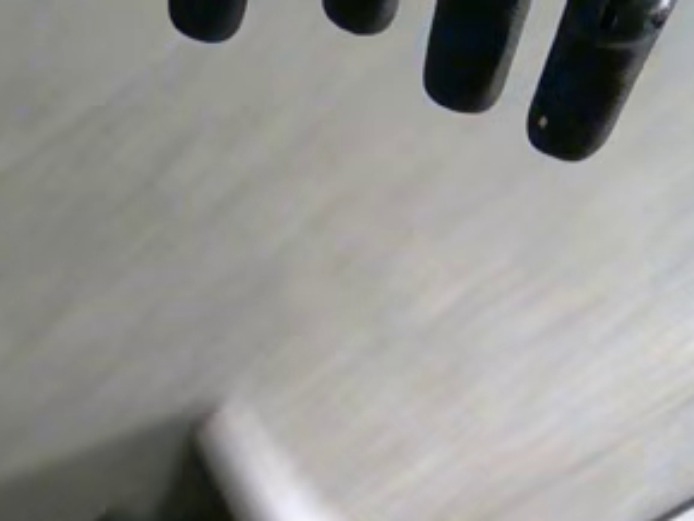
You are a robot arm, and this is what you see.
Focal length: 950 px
> How far apart, point to point, are the spot at 337,90 and the spot at 320,366?
[a] 13.4 centimetres
[b] 22.5 centimetres
[c] 37.8 centimetres
[d] 63.6 centimetres
[c] 37.8 centimetres
> How far apart, point to point, are the spot at 246,378 and the spot at 330,39?
[a] 91.6 centimetres
[b] 42.7 centimetres
[b] 42.7 centimetres
> How far apart, point to point, are the spot at 214,466 and the spot at 90,128?
[a] 167.7 centimetres
[b] 87.3 centimetres
[c] 322.2 centimetres
[d] 45.5 centimetres
[d] 45.5 centimetres
> Distance of the spot at 320,366 from the lens?
[a] 116.6 centimetres
[b] 172.2 centimetres
[c] 53.5 centimetres
[d] 79.0 centimetres
[a] 116.6 centimetres
> Depth-wise, the spot at 337,90 or the spot at 548,435: which comes first?
[a] the spot at 548,435
[b] the spot at 337,90
[b] the spot at 337,90
